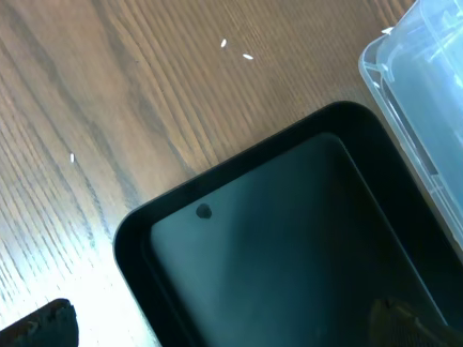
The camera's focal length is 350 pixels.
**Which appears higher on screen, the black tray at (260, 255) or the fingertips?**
In the picture, the black tray at (260, 255) appears higher than the fingertips.

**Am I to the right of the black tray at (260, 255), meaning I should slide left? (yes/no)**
No.

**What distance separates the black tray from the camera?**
Measured from the camera, the black tray is 10 in away.

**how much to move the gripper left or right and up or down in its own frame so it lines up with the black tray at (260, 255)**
In the tool frame, pointing the fingers straight at the black tray at (260, 255) calls for a shift of 1 in to the right and 3 in down.

